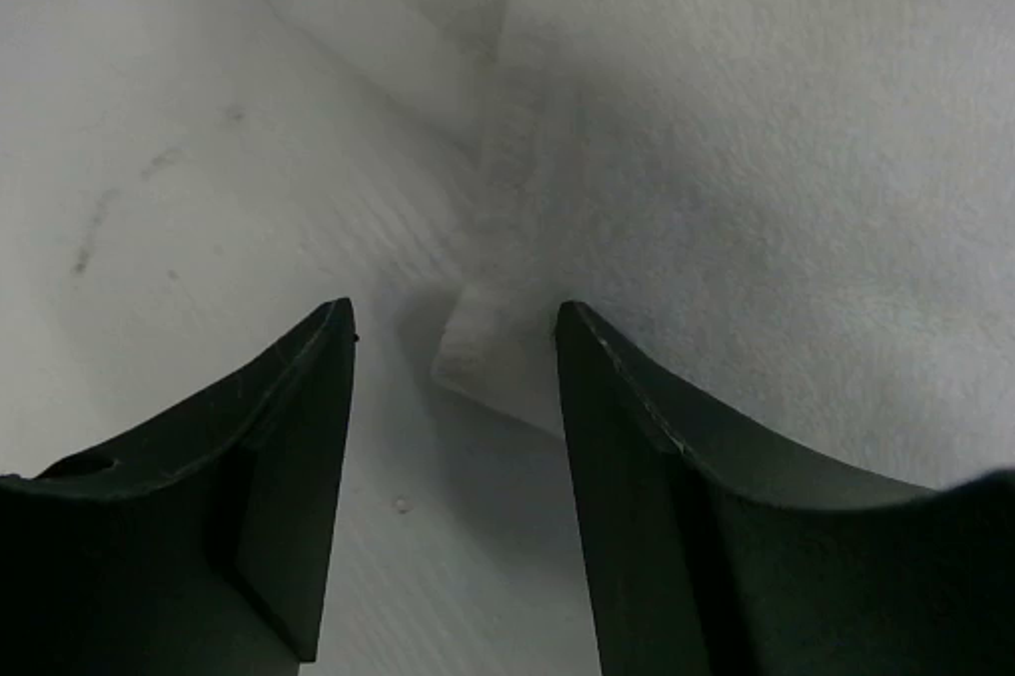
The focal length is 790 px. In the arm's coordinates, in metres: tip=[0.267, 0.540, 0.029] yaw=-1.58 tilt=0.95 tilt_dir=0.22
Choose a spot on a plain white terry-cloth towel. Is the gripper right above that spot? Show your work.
Plain white terry-cloth towel: pixel (786, 139)
Where the gripper would land: (471, 316)
Gap right in the image: about 0.060 m
Gap up in the image: about 0.034 m
Image right, in the arm's axes = (cos(yaw), sin(yaw)) = (cos(-1.58), sin(-1.58)) = (-0.009, -1.000)
Image up, in the arm's axes = (-sin(yaw), cos(yaw)) = (1.000, -0.009)
Move = gap right * image right + gap up * image up = 0.060 * (-0.009, -1.000) + 0.034 * (1.000, -0.009) = (0.033, -0.060) m
Goal = tip + move = (0.267, 0.540) + (0.033, -0.060) = (0.300, 0.480) m
Distance to move = sqrt(0.033^2 + (-0.060)^2) = 0.068 m
Lined up (within 0.02 m)? 0.068 >= 0.02, so no
